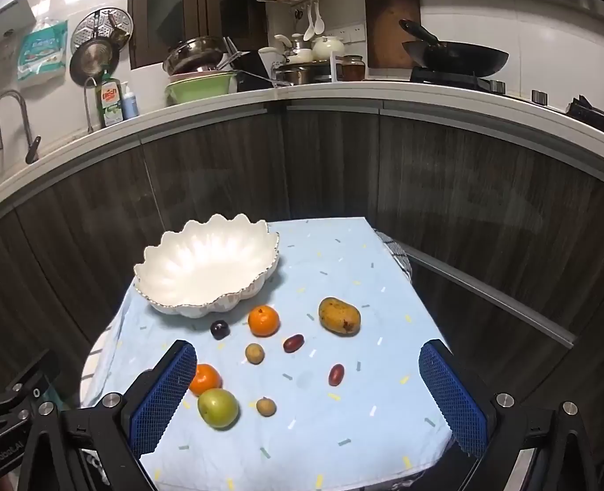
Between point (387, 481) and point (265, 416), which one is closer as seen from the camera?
point (387, 481)

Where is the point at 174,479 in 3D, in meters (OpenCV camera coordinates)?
(-0.148, 0.261, 0.196)

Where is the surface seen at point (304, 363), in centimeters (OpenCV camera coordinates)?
(0.3, 15.8, 34.1)

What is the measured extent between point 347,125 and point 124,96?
90.7cm

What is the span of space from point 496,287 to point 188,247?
678 mm

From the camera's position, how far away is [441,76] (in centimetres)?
54.6

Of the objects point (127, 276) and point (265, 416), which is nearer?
point (265, 416)

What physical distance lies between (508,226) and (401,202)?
25.9 centimetres

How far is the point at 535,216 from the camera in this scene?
35.6 cm

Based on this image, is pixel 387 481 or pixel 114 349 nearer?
pixel 387 481

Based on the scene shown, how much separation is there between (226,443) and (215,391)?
0.216 ft

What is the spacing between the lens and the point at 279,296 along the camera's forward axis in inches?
18.21

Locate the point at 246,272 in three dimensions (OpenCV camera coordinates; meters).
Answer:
(-0.108, 0.053, 0.520)

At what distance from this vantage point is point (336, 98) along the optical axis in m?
0.618

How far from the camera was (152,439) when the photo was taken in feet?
0.199

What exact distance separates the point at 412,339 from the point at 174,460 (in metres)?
0.357

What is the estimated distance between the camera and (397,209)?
625 millimetres

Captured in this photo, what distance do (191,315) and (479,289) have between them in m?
0.579

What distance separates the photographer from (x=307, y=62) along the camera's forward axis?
109.4 cm

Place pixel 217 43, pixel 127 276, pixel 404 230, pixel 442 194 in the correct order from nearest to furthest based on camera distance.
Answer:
pixel 442 194 → pixel 404 230 → pixel 127 276 → pixel 217 43

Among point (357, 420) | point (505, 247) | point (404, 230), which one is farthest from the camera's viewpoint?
point (404, 230)

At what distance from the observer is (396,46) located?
853mm

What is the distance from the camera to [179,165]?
0.677m
